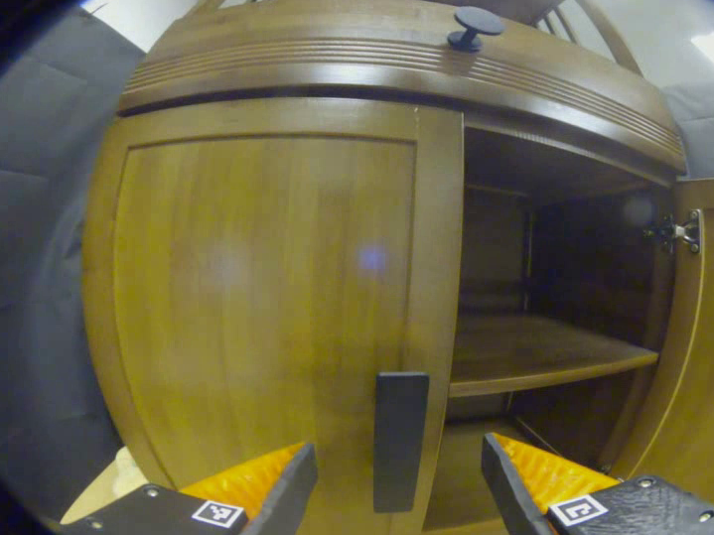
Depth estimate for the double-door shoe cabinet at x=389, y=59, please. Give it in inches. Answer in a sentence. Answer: Looking through the camera, the double-door shoe cabinet at x=389, y=59 is about 8 in away.
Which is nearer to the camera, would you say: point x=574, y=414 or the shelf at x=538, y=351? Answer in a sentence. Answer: Between point x=574, y=414 and the shelf at x=538, y=351, the one more in the foreground is the shelf at x=538, y=351.
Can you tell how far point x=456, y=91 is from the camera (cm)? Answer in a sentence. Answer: The range from the camera to point x=456, y=91 is 20 cm.
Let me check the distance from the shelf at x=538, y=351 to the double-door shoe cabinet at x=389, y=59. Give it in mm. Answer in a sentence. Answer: The real-world distance between the shelf at x=538, y=351 and the double-door shoe cabinet at x=389, y=59 is approximately 344 mm.
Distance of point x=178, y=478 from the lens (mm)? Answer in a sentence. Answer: The distance between the lens and point x=178, y=478 is 223 mm.
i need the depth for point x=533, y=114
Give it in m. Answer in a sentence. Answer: Measured from the camera, point x=533, y=114 is 0.21 m away.
